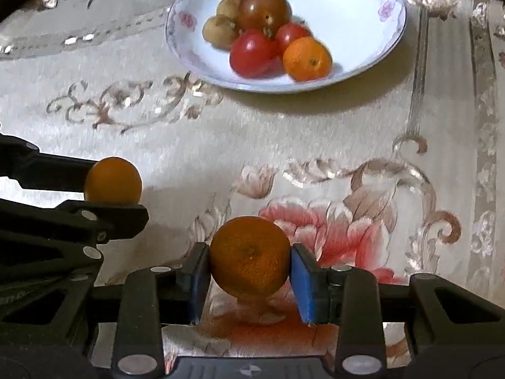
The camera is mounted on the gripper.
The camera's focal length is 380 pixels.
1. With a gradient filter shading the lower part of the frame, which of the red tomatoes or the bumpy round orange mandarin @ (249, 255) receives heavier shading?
The bumpy round orange mandarin.
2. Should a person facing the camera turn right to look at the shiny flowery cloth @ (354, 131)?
No.
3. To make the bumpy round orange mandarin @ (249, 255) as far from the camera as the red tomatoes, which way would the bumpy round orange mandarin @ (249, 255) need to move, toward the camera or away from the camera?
Away from the camera.
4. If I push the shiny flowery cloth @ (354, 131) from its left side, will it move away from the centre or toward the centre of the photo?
Away from the centre.
